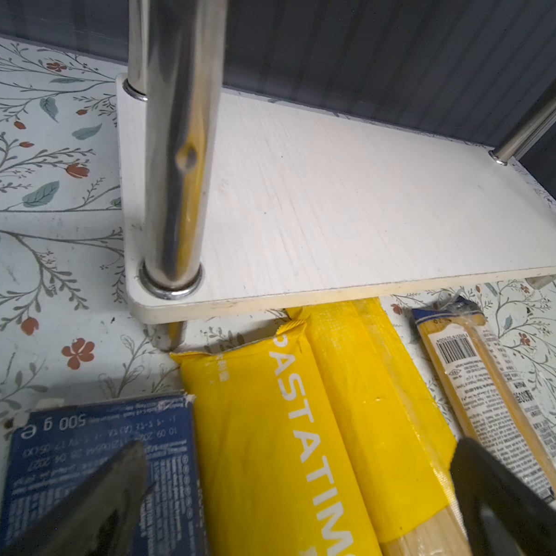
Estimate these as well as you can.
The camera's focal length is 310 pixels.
Shift needed to aim at the yellow bag seen at (281,495), excluding any forward motion?
Left by 0.8 cm / down by 7.1 cm.
Quick sanity check: is the box seen at (68,439) closer than 6 cm to the end effector tips? (yes/no)
No.
Approach-axis distance from fingertips to the yellow bag seen at (281,495), please.
~2.9 cm.
